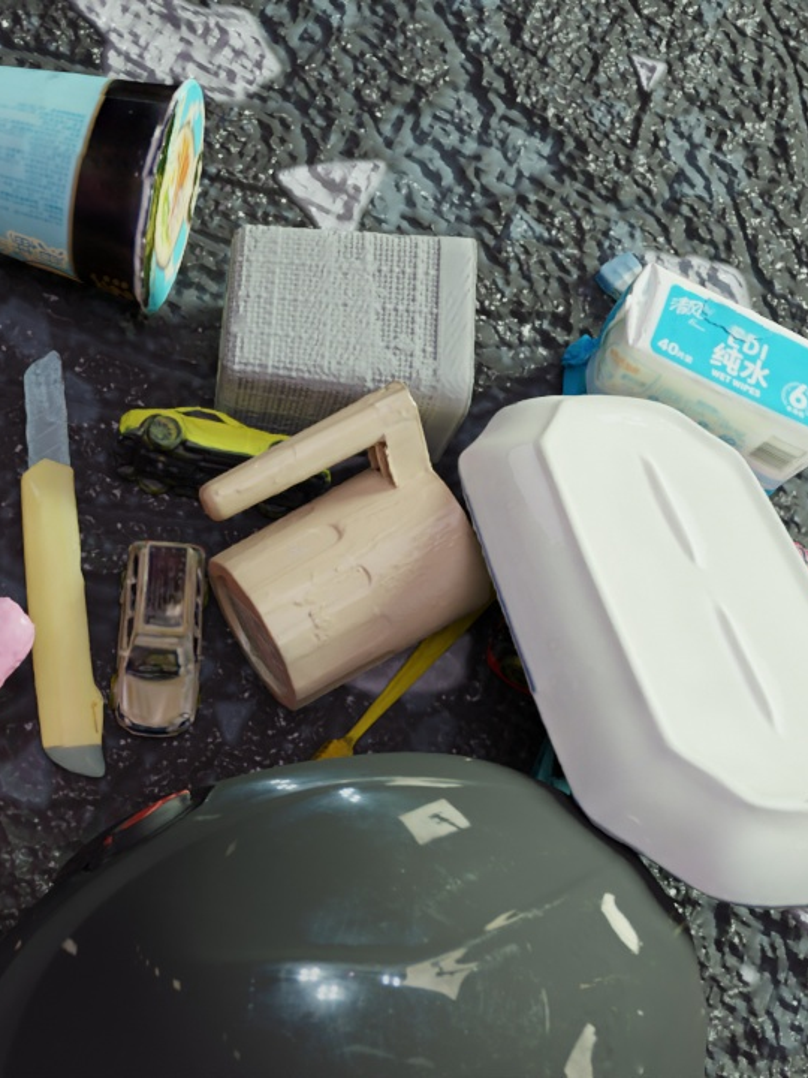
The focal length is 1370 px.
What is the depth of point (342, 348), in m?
0.618
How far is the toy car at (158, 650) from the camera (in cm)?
63.2
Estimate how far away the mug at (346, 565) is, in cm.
62.0
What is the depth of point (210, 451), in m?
0.641
